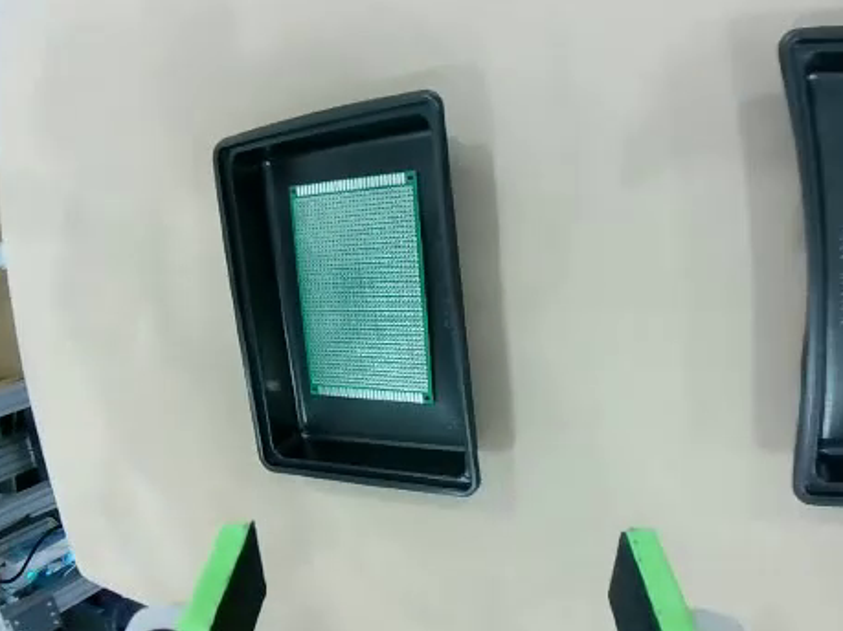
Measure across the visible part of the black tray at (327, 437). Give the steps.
True span ≈ 18.9 cm
Edge pixels: (326, 112), (363, 483)
Apparent span = √((363 - 326)² + (483 - 112)²) = 373 px
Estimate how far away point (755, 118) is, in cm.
24.1
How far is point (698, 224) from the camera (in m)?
0.264
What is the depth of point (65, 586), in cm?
147.3
